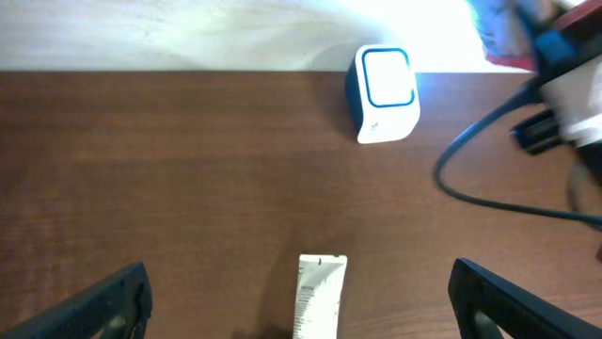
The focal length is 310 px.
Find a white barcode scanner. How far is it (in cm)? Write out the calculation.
Position in the image: (381, 90)
Opposite edges: (374, 45), (389, 141)
Apparent size = √((389 - 374)² + (141 - 45)²) = 97 px
True size ≈ 14.5 cm
Depth = focal length × true size / apparent size = 310 × 14.5 / 97 = 46.3 cm
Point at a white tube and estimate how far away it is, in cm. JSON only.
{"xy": [312, 314], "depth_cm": 33.2}
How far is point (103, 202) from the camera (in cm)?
38.5
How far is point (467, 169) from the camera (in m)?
0.497
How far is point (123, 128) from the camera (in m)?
0.430
